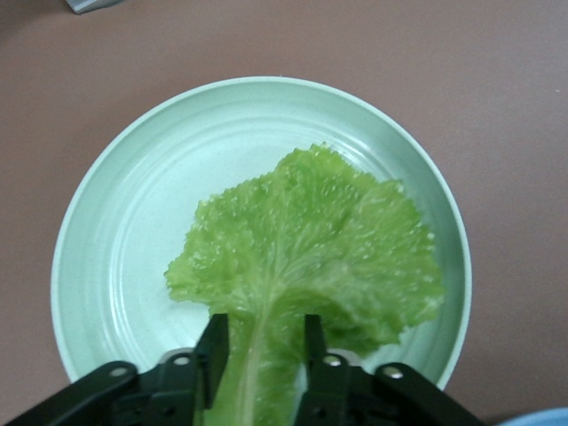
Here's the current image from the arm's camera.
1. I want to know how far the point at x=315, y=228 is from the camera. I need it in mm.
166 mm
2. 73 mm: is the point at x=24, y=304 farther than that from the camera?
yes
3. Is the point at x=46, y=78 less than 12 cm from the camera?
no
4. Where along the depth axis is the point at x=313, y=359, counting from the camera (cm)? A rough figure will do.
12 cm
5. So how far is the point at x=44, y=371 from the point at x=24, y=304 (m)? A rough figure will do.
0.04 m
